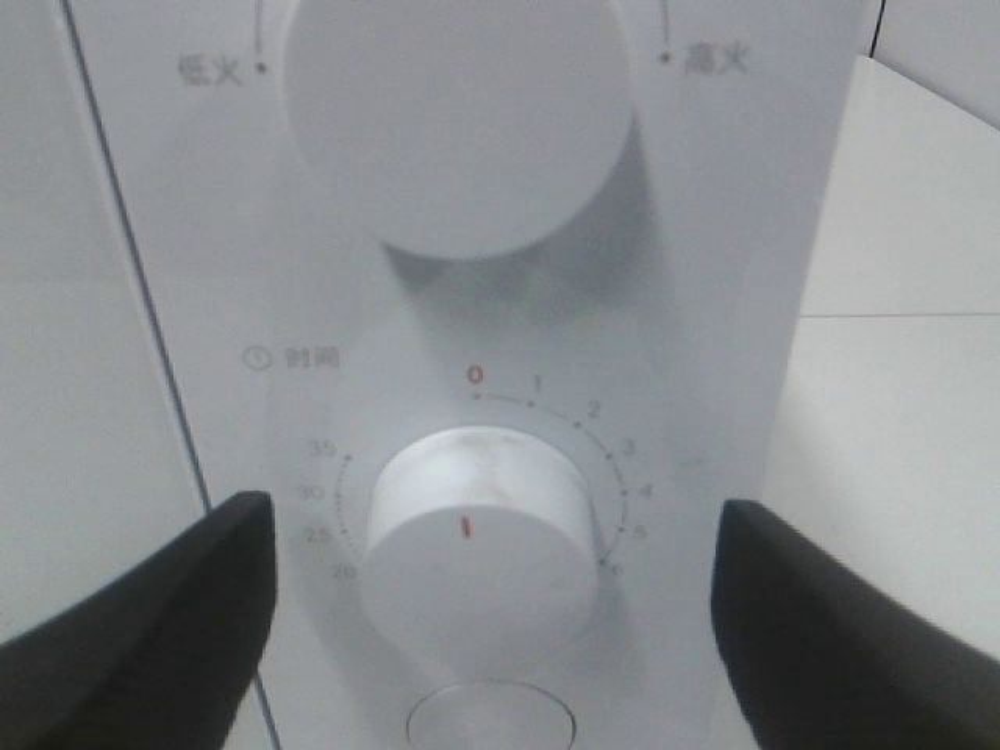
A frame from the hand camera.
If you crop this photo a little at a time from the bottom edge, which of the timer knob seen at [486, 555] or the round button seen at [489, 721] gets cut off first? the round button
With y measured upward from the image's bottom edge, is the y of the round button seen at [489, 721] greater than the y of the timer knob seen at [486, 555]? no
